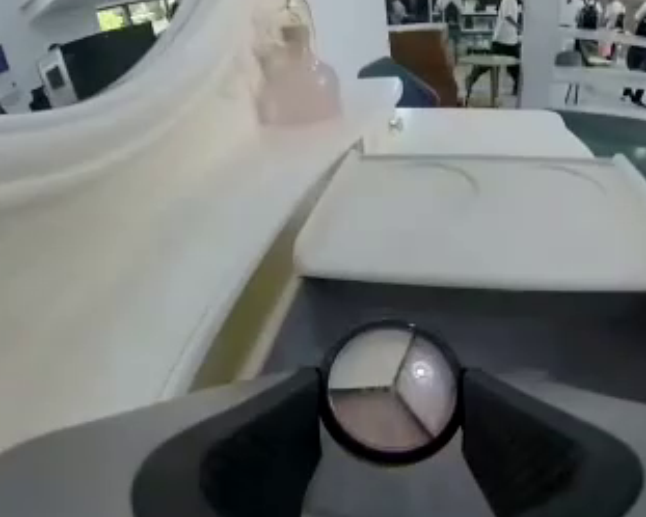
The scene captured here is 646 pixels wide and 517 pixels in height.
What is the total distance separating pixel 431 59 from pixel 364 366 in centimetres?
293.4

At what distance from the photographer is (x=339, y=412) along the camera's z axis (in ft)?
0.32

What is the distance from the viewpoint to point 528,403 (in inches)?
2.41

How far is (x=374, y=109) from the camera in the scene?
1.153 feet

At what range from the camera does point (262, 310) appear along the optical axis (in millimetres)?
181

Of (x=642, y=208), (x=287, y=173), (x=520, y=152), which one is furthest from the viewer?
(x=520, y=152)

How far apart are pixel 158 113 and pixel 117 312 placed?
145 millimetres

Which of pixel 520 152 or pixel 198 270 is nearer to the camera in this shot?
pixel 198 270

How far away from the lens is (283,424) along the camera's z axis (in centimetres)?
7.9

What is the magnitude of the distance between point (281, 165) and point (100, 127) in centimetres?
14.2

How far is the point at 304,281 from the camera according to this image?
19.3cm

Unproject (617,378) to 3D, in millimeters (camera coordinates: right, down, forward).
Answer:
(178, 83, 140)

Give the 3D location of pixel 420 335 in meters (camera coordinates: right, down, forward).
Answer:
(0.033, 0.027, 0.104)

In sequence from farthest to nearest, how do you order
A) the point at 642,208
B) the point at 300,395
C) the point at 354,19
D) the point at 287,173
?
the point at 354,19 → the point at 287,173 → the point at 642,208 → the point at 300,395

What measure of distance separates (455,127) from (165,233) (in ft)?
1.49

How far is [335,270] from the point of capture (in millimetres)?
183

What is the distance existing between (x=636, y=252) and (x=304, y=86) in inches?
13.30

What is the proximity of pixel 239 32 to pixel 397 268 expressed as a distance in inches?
11.42

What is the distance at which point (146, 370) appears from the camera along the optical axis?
138 millimetres

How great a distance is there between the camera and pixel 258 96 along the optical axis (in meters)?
0.34

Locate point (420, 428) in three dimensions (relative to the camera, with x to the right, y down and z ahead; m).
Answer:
(0.028, 0.054, 0.090)

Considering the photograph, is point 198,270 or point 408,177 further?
point 408,177

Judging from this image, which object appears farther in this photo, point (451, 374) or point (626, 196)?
point (626, 196)
